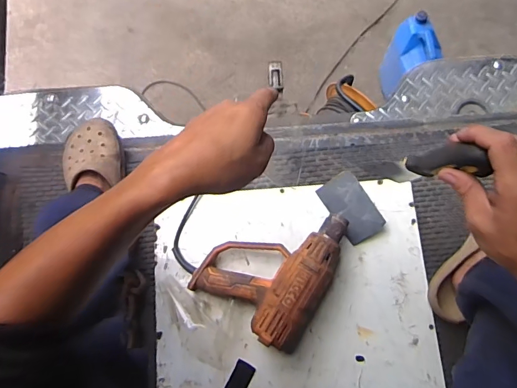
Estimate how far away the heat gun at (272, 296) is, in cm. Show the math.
Opposite edges: (337, 214), (264, 345)
Real size ≈ 24.2 cm
Size in the image = √((337 - 264)² + (345 - 214)²) = 150 px
Focal length ≈ 410 px
Distance from the camera = focal length × real size / size in the image = 410 × 24.2 / 150 = 66.1 cm
